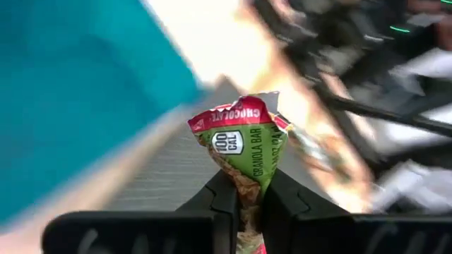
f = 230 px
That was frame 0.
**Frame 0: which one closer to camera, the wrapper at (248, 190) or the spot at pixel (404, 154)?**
the wrapper at (248, 190)

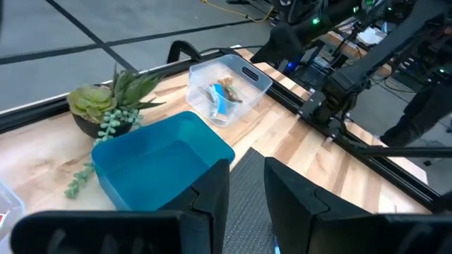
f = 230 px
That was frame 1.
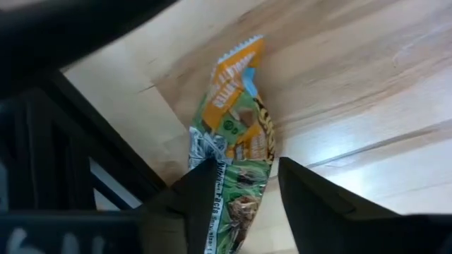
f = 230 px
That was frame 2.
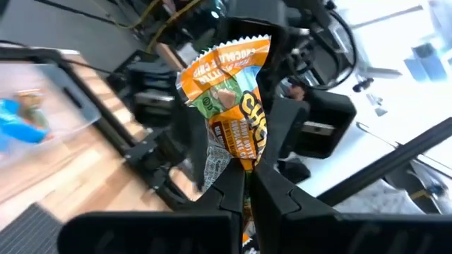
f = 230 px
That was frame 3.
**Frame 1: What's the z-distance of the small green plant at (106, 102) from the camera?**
351 millimeters

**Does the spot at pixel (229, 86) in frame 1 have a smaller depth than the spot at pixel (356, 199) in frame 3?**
yes

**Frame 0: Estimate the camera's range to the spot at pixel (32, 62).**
191 millimeters

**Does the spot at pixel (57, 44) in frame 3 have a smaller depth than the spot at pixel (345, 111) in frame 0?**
no

